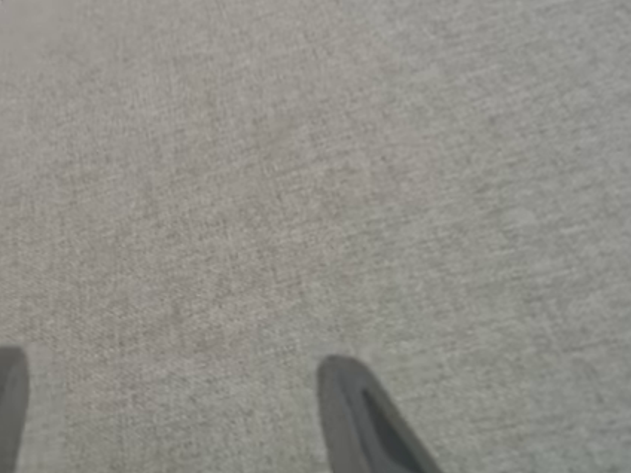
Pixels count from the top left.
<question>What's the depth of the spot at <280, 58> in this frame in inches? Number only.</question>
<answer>8.1</answer>
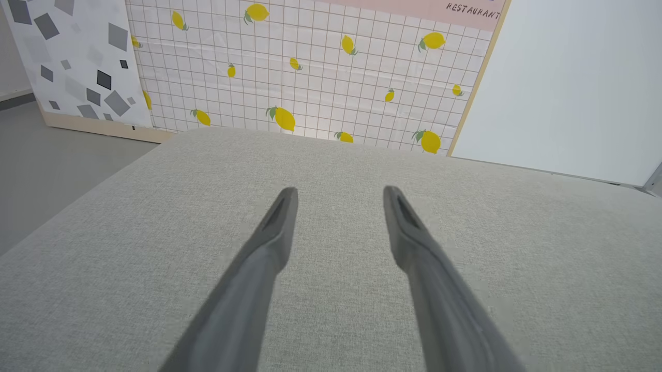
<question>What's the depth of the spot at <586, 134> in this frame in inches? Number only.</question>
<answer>43.6</answer>
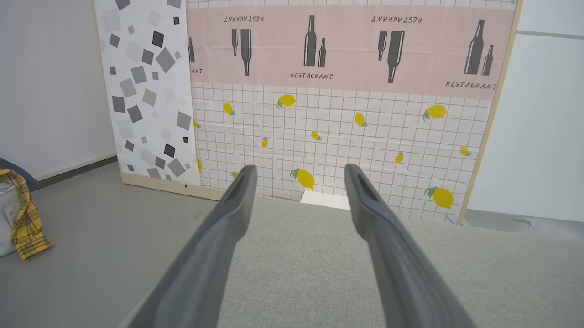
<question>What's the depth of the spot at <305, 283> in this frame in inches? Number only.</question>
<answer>12.8</answer>
